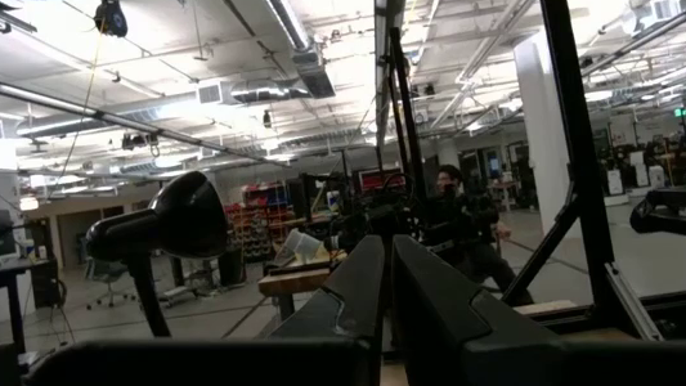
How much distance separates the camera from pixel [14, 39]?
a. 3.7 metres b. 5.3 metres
a.
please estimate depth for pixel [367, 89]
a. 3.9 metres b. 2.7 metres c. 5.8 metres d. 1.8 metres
c.
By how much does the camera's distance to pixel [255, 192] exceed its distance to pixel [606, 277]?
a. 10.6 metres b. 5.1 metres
b.
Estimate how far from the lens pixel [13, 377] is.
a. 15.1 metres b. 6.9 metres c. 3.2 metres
c.
